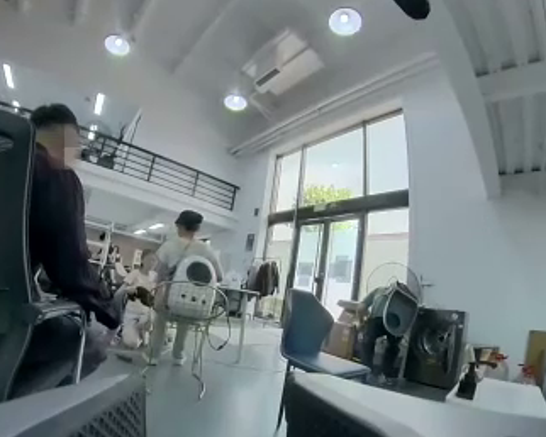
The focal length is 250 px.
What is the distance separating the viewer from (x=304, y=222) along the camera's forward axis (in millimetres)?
6278

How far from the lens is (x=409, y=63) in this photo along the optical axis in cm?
448.9

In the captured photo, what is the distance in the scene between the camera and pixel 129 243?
7.036 m

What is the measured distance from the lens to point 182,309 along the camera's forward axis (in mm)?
1496

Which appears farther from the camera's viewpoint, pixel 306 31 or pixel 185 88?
pixel 185 88

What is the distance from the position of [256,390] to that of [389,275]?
3.308 meters

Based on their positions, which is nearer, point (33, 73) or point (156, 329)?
point (156, 329)

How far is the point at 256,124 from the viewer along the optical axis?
782.0 cm

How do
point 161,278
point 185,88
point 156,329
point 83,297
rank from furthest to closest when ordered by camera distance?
point 185,88
point 156,329
point 161,278
point 83,297

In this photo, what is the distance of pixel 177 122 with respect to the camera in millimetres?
6842

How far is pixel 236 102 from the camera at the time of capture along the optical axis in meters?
6.167

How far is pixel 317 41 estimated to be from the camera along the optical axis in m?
5.227

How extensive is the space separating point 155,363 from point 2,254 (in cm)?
197.7

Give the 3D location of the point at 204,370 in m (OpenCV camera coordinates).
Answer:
(-0.576, 1.353, 1.979)

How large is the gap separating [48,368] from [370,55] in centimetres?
687.9

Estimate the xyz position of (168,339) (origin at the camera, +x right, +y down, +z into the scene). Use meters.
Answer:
(-0.919, 1.095, 2.015)

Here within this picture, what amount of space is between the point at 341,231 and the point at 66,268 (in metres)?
5.389

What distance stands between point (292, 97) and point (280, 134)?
1.057m

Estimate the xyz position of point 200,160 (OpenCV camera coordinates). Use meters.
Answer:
(-2.095, -1.784, 7.422)

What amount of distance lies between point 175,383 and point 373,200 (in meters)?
4.667

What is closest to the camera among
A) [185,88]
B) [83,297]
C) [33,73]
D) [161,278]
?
[83,297]

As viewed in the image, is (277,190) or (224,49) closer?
(224,49)

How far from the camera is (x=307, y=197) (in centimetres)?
644.3
